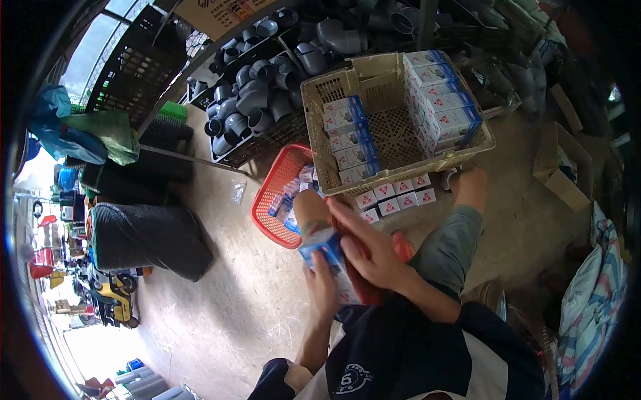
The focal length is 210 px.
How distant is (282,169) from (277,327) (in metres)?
0.99

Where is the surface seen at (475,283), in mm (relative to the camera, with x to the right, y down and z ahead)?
(801, 425, 808)

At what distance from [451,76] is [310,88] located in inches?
16.58

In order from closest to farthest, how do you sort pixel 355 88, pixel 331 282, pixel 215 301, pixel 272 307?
1. pixel 331 282
2. pixel 355 88
3. pixel 272 307
4. pixel 215 301

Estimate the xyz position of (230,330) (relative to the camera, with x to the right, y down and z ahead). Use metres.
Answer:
(-0.740, 1.001, 1.270)

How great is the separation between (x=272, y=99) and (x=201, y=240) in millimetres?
1120

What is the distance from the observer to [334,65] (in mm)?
778

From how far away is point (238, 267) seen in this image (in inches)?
49.04

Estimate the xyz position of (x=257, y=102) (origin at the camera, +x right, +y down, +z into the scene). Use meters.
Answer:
(-0.290, -0.443, 0.778)

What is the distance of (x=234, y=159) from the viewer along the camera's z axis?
102.9cm

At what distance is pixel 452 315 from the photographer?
11.03 inches

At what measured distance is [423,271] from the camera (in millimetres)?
485

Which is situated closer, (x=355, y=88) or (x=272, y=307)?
(x=355, y=88)

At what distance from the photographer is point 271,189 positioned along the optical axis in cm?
100.5

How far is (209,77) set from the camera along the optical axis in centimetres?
48.8

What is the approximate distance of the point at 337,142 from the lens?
0.65 metres

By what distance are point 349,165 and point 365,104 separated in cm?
26.5

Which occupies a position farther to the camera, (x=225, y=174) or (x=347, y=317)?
(x=225, y=174)

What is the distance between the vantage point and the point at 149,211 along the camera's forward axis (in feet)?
3.32

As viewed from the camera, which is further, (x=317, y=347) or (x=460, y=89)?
(x=460, y=89)

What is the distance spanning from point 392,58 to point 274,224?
0.89 m

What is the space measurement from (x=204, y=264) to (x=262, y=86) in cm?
129.9

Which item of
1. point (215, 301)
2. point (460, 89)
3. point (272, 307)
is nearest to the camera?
point (460, 89)
